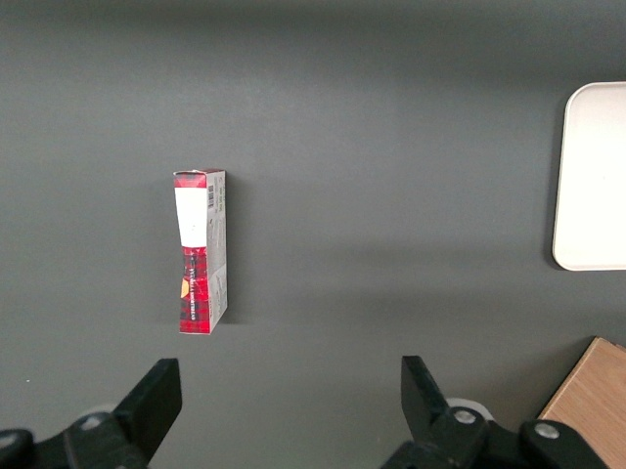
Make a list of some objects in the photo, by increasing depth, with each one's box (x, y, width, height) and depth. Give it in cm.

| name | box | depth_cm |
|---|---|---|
| red and white box | [174, 169, 53, 165] | 43.7 |
| brown wooden block | [539, 338, 87, 131] | 54.5 |
| white tray | [553, 82, 73, 189] | 54.7 |

